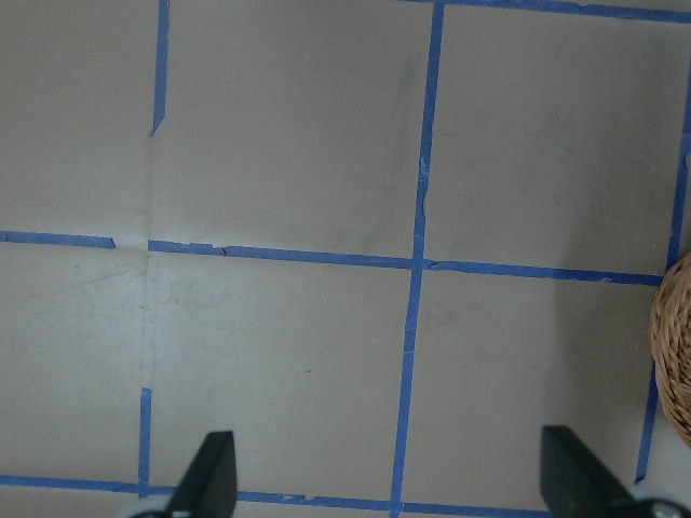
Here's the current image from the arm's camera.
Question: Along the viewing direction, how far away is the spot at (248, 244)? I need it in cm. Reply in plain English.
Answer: The camera sees the spot at (248, 244) at a depth of 46.0 cm.

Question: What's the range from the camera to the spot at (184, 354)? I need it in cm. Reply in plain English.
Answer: Along the camera's viewing axis, the spot at (184, 354) is 47.0 cm out.

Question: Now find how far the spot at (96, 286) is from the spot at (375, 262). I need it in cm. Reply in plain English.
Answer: The distance separating the spot at (375, 262) and the spot at (96, 286) is roughly 25.8 cm.

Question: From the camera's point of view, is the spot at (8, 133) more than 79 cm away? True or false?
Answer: false

